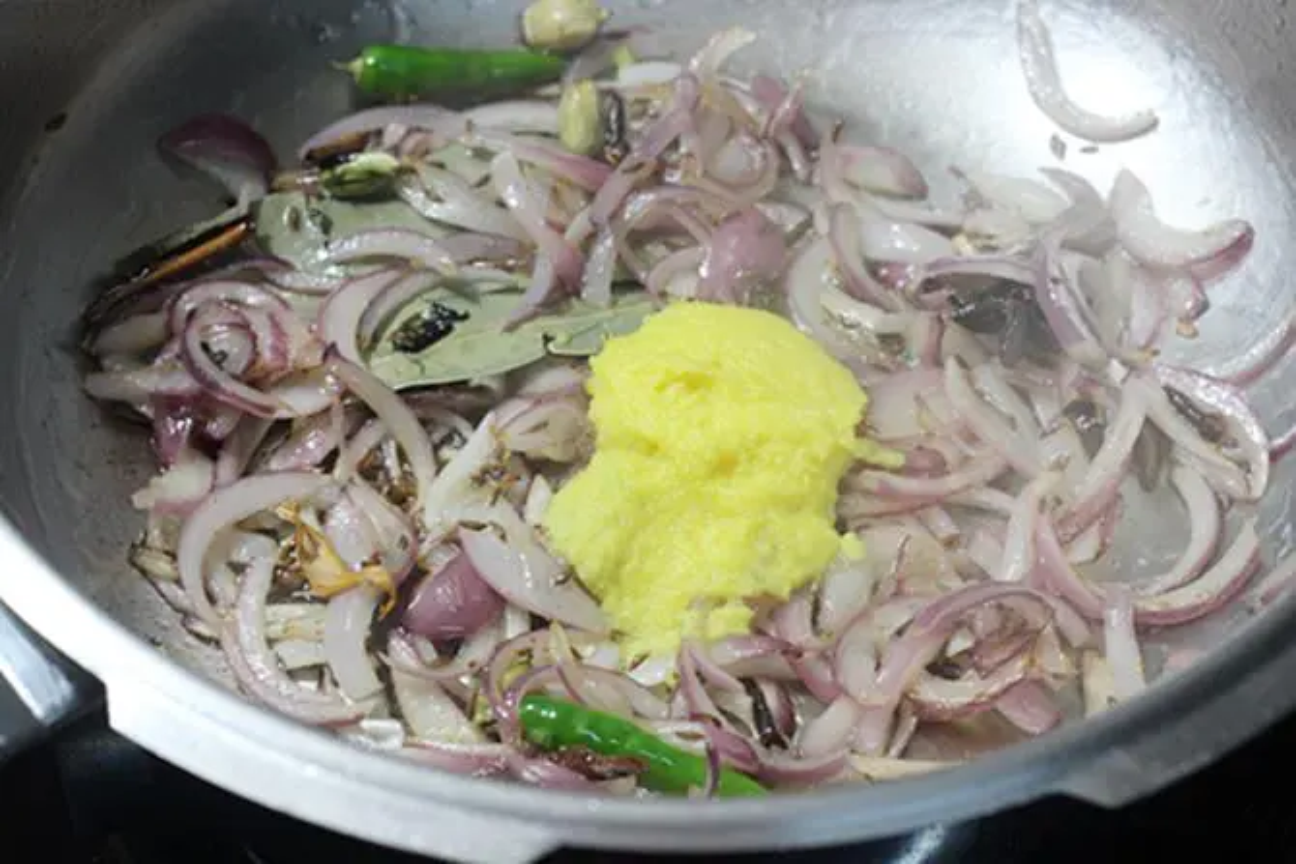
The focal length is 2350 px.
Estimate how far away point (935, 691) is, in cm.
48.9
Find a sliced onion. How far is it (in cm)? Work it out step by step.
Pixel: (1159, 604)
Opposite edges: (1041, 582), (1250, 576)
Size in the image = √((1250 − 1041)² + (582 − 576)²) = 209 px
Actual size ≈ 4.5 cm
Distance = focal length × actual size / size in the image = 2350 × 4.5 / 209 = 50.6 cm
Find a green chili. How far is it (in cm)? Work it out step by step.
Pixel: (625, 743)
Opposite edges: (521, 708), (765, 793)
Size in the image = √((765 − 521)² + (793 − 708)²) = 258 px
Actual size ≈ 5.1 cm
Distance = focal length × actual size / size in the image = 2350 × 5.1 / 258 = 46.5 cm
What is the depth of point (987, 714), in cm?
49.5
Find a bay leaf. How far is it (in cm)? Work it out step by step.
Pixel: (492, 337)
Opposite edges: (370, 354), (654, 308)
Size in the image = √((654 − 370)² + (354 − 308)²) = 288 px
Actual size ≈ 6.7 cm
Distance = focal length × actual size / size in the image = 2350 × 6.7 / 288 = 54.7 cm
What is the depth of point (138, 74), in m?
0.583
